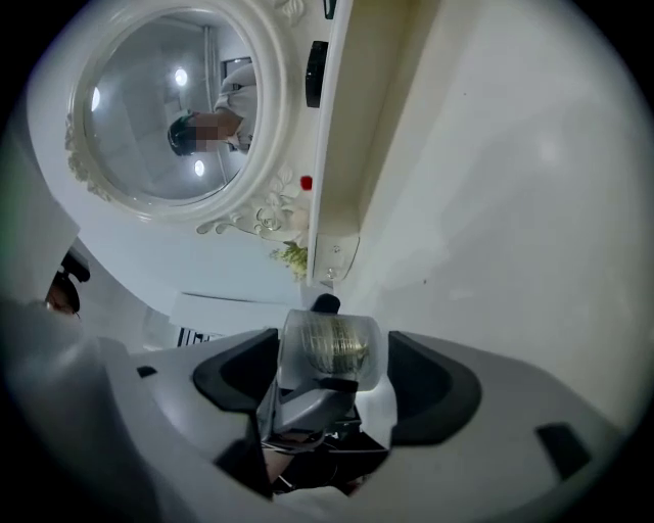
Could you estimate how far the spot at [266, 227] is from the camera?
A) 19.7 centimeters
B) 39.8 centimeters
B
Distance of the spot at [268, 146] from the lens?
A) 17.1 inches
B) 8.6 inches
B
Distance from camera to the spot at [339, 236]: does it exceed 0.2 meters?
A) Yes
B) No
A
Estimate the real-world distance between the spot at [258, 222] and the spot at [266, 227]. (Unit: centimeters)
2.6 centimeters
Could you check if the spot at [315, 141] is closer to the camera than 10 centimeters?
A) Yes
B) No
B
